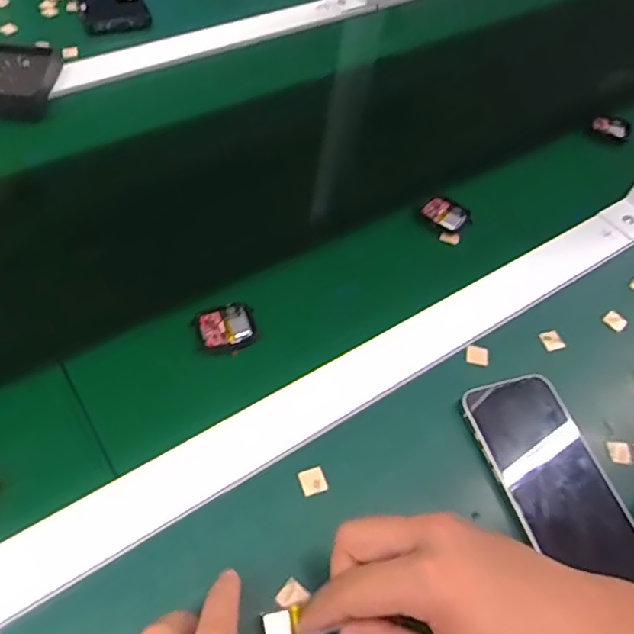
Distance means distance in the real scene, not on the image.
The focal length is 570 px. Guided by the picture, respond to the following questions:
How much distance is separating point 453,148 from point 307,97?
261 millimetres

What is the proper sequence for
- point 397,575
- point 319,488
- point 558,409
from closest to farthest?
point 397,575 < point 319,488 < point 558,409

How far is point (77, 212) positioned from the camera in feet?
3.36

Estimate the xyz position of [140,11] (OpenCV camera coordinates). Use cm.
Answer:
(-21.2, -36.7, 65.4)

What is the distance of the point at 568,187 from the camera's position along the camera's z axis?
2.233 feet

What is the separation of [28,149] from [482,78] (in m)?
0.52

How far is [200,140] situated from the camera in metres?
0.99

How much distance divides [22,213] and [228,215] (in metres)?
0.37

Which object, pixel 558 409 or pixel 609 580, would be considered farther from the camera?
pixel 558 409

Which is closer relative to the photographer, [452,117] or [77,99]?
[77,99]

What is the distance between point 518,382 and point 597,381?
7.2cm

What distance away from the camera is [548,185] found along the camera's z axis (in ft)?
2.29

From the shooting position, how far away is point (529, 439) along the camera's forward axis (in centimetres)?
40.6

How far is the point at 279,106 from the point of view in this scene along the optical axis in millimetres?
931

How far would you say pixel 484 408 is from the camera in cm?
41.3

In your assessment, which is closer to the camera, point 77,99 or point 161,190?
point 77,99

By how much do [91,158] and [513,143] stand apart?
2.347ft

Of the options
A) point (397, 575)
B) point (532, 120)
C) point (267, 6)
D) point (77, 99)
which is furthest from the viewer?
point (267, 6)

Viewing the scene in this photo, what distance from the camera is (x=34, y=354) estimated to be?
1.00 m

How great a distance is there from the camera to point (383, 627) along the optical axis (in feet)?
0.94

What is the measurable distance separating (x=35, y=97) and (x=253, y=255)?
0.57 m

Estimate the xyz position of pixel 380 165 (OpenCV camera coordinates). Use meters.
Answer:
(0.097, -0.241, 0.901)

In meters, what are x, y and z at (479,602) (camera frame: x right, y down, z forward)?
(0.069, 0.122, 0.260)
